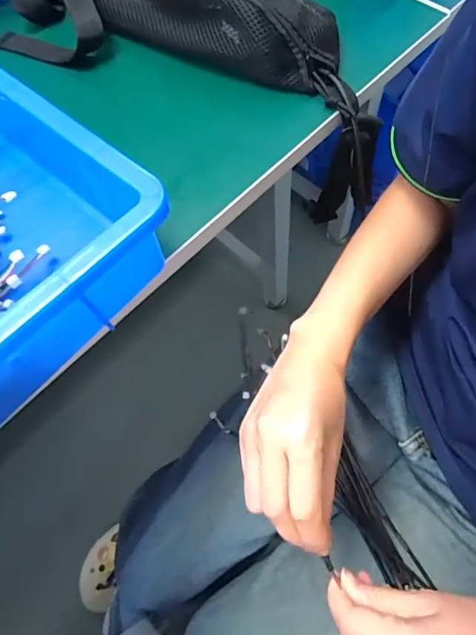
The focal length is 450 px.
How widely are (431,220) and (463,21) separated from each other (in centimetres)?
15.8

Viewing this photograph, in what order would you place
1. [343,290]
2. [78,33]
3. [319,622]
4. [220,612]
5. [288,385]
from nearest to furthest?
[288,385]
[343,290]
[78,33]
[319,622]
[220,612]

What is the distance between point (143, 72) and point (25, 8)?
0.124 m

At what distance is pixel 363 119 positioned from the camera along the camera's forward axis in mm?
365

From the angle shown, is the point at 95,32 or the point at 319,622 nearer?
the point at 95,32

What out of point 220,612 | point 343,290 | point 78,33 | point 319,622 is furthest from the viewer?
point 220,612

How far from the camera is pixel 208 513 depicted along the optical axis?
1.620 feet

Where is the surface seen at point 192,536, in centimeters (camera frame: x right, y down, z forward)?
(-3.9, 20.3, 49.6)

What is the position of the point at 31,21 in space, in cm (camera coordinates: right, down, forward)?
(-19.9, -28.9, 42.3)

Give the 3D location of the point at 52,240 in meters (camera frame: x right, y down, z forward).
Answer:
(-0.128, -0.058, 0.334)

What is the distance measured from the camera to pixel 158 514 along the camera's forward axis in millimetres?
506

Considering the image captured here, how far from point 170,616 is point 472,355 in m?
0.404

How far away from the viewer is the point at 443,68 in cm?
25.5

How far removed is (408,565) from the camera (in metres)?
0.425

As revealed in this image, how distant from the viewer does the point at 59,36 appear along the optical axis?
42.0 cm

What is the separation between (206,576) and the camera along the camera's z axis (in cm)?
51.0

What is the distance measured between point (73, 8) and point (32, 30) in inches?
2.50

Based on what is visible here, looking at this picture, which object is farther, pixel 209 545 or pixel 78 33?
pixel 209 545

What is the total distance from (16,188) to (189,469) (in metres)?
0.320

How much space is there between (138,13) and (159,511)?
48.2 centimetres

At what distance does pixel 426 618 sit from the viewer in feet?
0.893

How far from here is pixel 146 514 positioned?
52.9 cm
